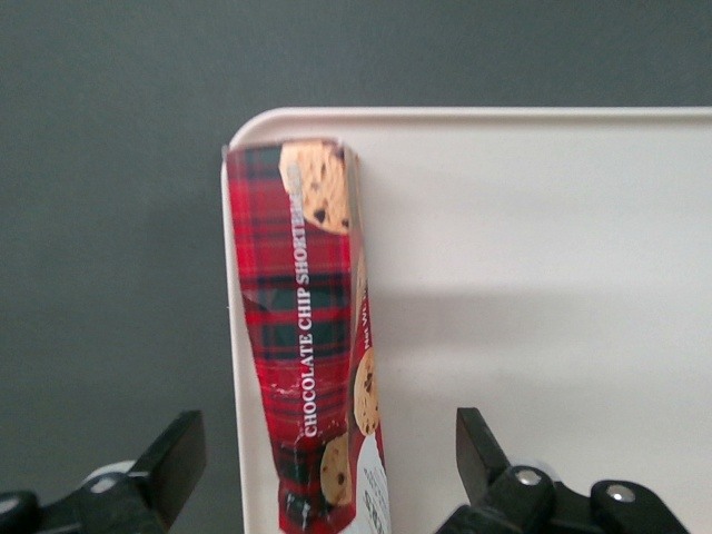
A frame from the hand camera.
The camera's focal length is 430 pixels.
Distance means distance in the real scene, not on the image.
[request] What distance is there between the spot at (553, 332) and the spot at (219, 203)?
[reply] 18.8 centimeters
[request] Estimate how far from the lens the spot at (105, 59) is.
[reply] 20.6 centimeters
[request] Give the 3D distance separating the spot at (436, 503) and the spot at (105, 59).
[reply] 29.0 centimeters
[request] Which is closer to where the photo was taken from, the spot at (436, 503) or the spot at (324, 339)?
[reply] the spot at (324, 339)
